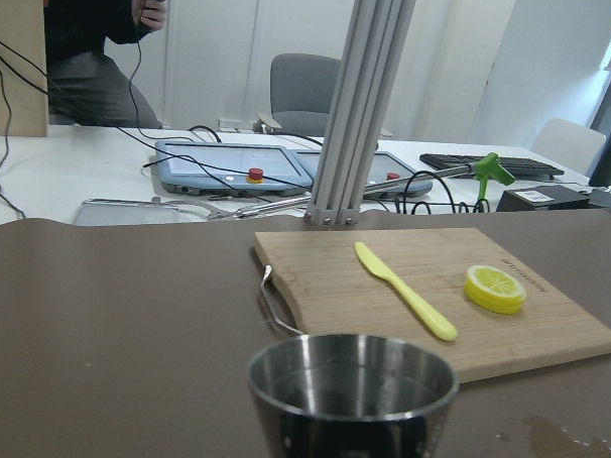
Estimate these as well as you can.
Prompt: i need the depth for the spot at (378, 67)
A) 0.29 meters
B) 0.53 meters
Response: B)

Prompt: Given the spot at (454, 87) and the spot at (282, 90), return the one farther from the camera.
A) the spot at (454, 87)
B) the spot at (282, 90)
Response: A)

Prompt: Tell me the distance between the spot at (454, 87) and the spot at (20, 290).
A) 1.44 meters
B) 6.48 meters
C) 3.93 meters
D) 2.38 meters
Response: D)

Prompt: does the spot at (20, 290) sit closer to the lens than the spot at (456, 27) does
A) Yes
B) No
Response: A)

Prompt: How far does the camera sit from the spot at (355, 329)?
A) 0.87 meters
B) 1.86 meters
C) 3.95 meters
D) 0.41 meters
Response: D)

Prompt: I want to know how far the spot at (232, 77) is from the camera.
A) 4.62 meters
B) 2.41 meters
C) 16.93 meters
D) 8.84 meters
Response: B)

